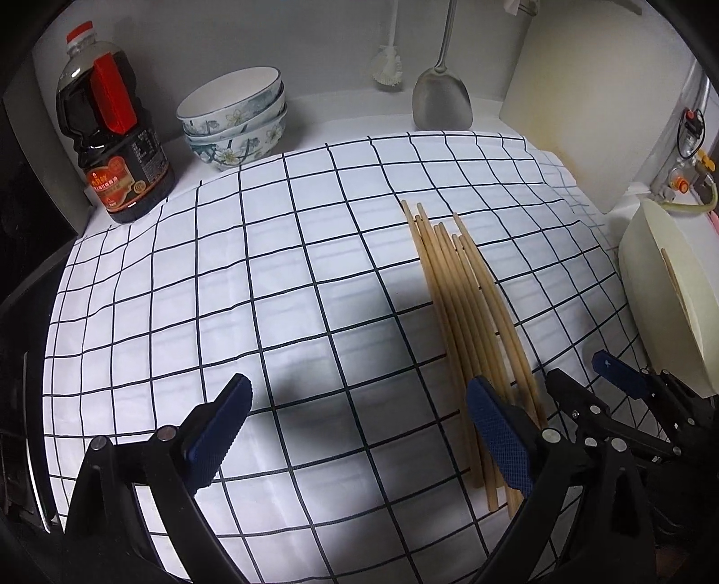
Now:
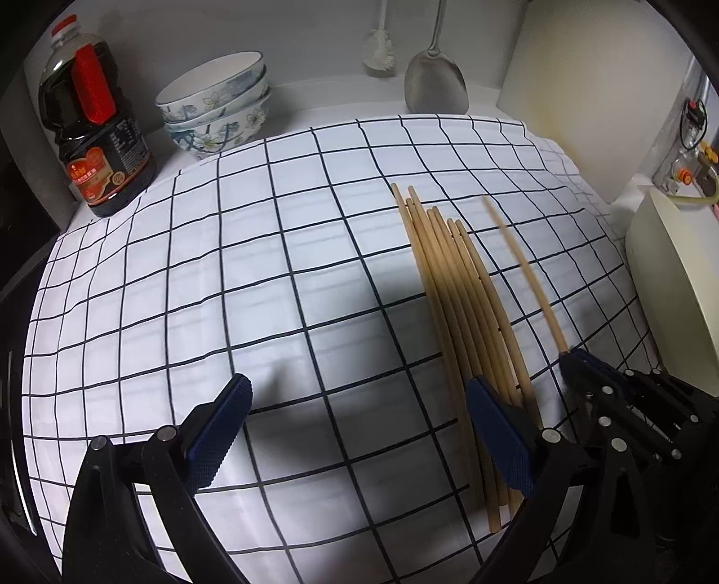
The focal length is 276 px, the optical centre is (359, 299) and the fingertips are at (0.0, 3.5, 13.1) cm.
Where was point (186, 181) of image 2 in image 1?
[208, 192]
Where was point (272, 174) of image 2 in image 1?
[292, 190]
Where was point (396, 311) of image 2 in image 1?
[407, 317]
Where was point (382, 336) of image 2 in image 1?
[395, 339]
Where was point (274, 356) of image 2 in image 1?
[299, 357]
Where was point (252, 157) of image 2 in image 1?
[272, 172]
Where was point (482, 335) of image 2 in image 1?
[481, 339]
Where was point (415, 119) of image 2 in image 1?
[423, 136]
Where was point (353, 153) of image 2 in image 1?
[366, 170]
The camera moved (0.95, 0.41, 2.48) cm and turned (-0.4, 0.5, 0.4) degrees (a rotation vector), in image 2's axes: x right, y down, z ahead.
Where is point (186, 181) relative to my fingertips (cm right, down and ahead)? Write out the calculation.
In image 1: (208, 192)
Lens distortion: too large to triangulate
Estimated depth: about 20.4 cm
Right of the camera: about -16.2 cm
Down from the camera: about -11.1 cm
From the fingertips = (right, down, depth) - fingertips = (-16.2, -11.1, 20.4) - (0.0, 3.5, 13.1) = (-16.2, -14.6, 7.3) cm
Between the fingers? no
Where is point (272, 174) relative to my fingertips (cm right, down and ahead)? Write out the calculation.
In image 1: (292, 190)
Lens distortion: too large to triangulate
Estimated depth: about 21.3 cm
Right of the camera: about -7.4 cm
Down from the camera: about -10.7 cm
From the fingertips = (right, down, depth) - fingertips = (-7.4, -10.7, 21.3) - (0.0, 3.5, 13.1) = (-7.4, -14.2, 8.2) cm
Between the fingers? no
